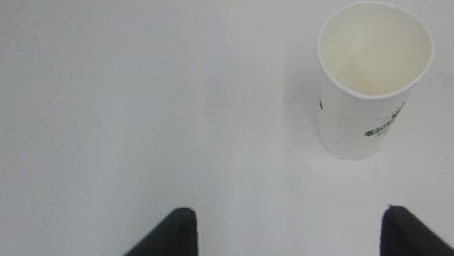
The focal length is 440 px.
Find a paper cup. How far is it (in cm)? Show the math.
Position in the image: (374, 47)
Edges: (319, 135), (400, 8)
Apparent size = sqrt((400 - 319)^2 + (135 - 8)^2) = 151 px
Physical size: about 12.1 cm
Depth = focal length * physical size / apparent size = 440 * 12.1 / 151 = 35.3 cm
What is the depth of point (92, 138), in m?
0.395
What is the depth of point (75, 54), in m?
0.450
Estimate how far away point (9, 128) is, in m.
0.400
